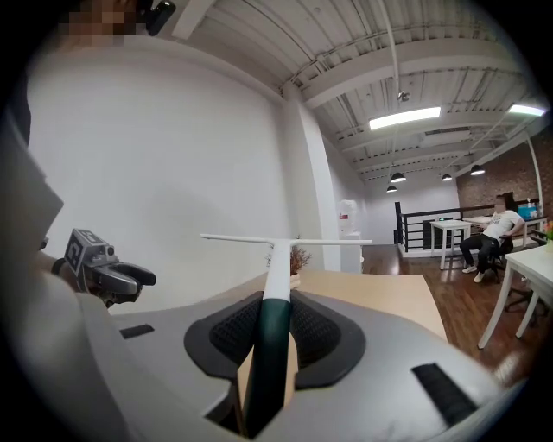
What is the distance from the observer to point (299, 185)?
1.276m

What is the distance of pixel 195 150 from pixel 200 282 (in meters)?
0.774

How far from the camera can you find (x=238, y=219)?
857 mm

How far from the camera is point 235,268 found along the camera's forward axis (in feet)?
2.661

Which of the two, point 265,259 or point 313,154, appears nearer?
point 265,259

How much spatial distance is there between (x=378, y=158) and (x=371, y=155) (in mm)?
270

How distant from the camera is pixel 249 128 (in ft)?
3.135

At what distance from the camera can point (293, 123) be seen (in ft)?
4.027

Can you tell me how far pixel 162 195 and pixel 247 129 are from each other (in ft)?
2.724

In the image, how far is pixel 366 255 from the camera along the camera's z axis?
3085mm

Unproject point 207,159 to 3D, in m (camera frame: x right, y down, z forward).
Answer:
(-0.433, -0.387, 0.708)

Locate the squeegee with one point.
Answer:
(279,268)

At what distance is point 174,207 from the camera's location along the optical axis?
569 mm

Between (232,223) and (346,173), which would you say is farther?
(346,173)

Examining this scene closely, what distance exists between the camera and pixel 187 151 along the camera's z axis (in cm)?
61.5

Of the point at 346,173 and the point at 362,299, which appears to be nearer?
the point at 362,299

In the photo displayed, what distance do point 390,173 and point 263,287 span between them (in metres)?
5.941

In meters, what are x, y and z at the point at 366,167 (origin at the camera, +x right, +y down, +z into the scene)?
(3.101, -1.899, 3.830)
